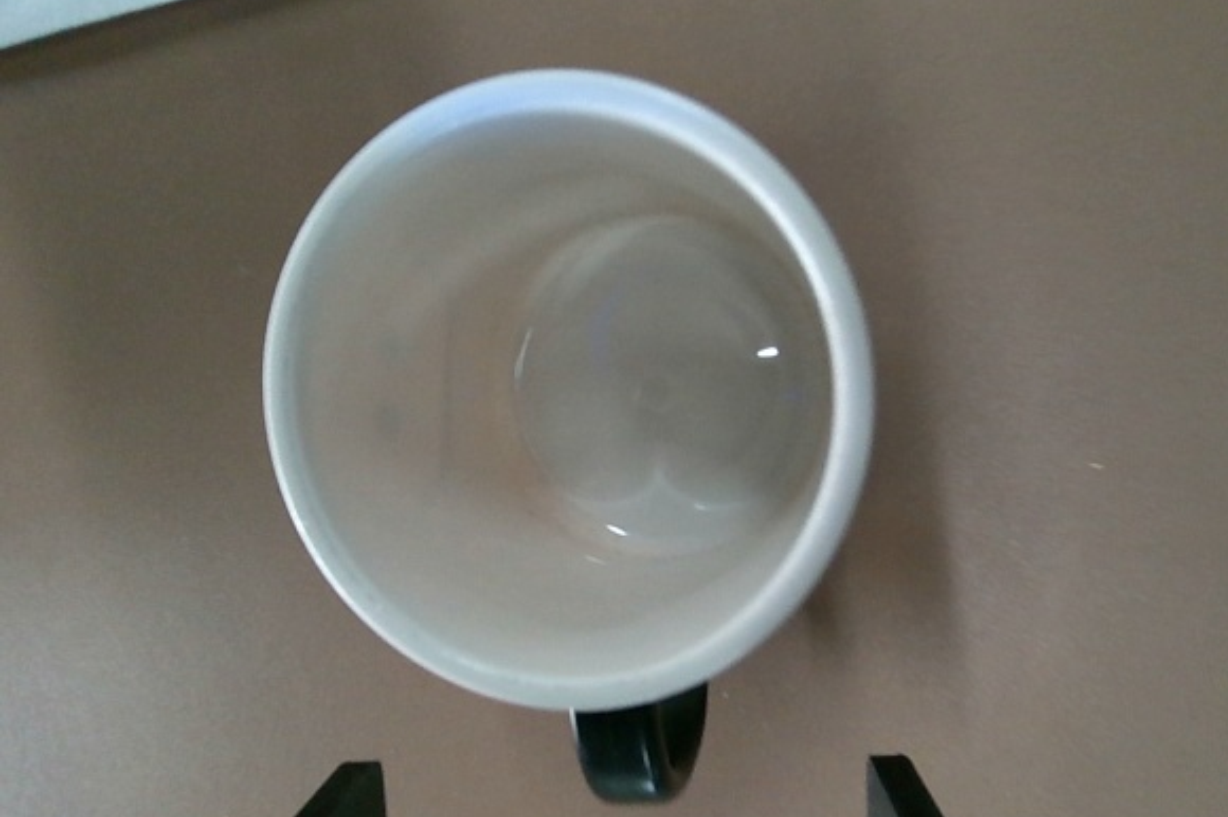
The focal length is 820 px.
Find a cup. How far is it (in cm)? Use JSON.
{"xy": [566, 350], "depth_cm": 21.1}
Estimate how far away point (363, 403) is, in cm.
14.8
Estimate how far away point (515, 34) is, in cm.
20.3
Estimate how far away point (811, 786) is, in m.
0.213
